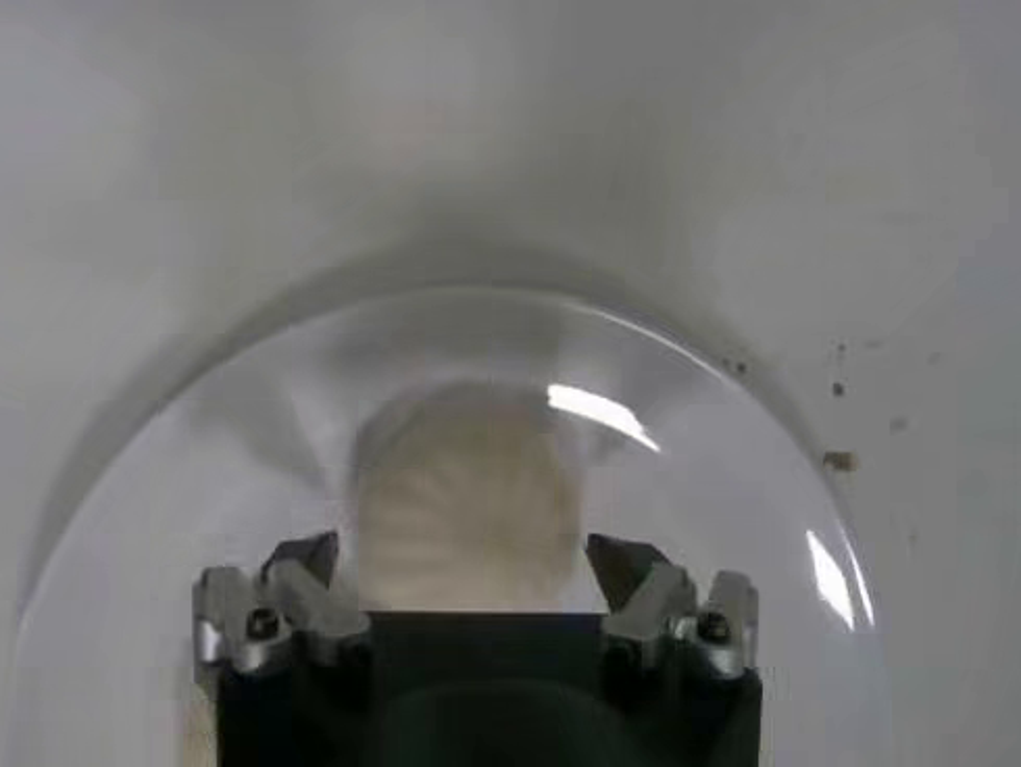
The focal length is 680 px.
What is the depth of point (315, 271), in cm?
24.8
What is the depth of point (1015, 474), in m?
0.289
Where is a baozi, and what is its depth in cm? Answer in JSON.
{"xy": [465, 503], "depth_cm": 24.6}
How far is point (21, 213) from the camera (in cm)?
23.6
